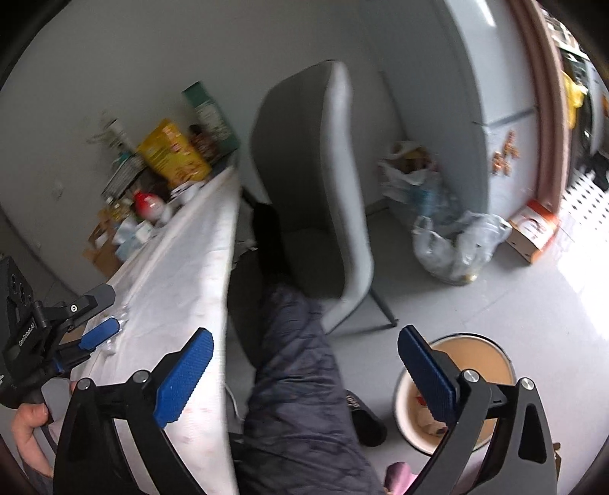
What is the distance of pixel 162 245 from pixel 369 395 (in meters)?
0.80

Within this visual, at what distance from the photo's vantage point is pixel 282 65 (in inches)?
28.17

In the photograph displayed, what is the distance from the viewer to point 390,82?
0.77 m

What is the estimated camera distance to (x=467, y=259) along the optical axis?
683 mm

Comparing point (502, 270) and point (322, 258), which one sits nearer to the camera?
point (322, 258)

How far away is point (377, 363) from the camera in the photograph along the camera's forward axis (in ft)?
2.56

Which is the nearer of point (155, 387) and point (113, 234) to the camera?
point (155, 387)

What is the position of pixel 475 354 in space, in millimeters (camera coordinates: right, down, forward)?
(351, 191, 356)

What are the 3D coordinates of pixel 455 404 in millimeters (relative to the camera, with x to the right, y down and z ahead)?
(50, 47, 54)

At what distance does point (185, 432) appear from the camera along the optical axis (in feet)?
0.50

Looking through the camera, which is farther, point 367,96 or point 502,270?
point 367,96

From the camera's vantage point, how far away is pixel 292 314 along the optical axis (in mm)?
463

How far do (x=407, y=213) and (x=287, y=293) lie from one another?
73.6cm

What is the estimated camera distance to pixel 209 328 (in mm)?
242

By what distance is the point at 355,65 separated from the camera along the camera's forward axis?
733 mm

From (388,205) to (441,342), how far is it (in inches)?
37.56

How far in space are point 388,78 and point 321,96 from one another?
775mm

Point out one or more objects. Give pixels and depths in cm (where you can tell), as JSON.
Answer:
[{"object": "black slipper", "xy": [365, 415], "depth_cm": 63.0}, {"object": "round bin", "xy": [495, 365]}, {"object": "pale fridge", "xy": [475, 76]}, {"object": "grey padded chair", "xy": [324, 190], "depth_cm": 36.6}]
